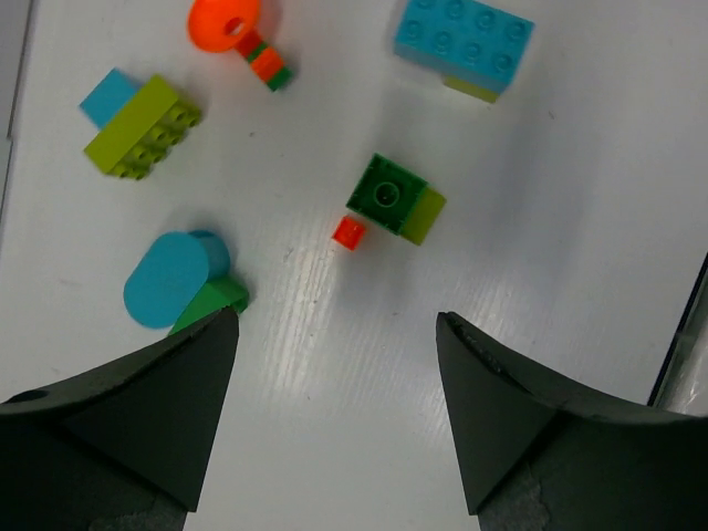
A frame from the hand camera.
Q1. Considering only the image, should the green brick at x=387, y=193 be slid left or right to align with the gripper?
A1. left

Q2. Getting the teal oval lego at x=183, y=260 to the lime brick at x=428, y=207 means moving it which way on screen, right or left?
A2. right

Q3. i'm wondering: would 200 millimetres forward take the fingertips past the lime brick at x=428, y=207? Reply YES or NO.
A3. YES

